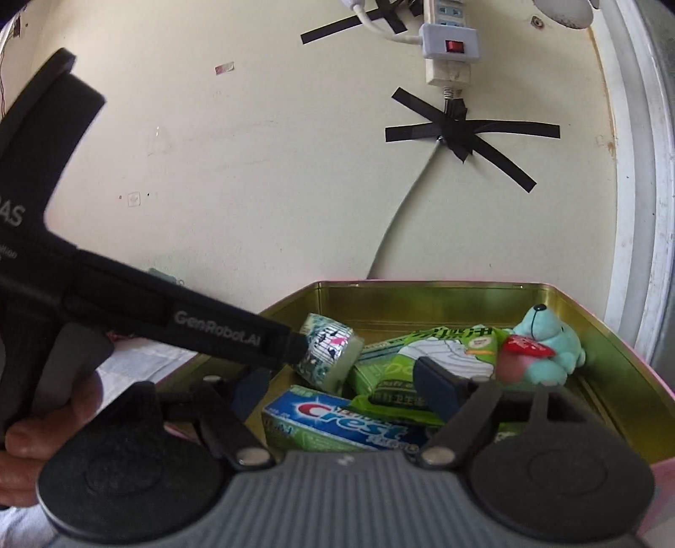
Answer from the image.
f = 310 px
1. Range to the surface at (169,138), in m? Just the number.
0.388
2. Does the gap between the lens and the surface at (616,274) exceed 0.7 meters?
No.
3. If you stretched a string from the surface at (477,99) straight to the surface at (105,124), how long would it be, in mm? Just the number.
620
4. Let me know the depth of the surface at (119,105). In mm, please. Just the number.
381
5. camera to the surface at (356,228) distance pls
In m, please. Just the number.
0.386
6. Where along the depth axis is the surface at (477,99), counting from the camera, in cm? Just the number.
31.1
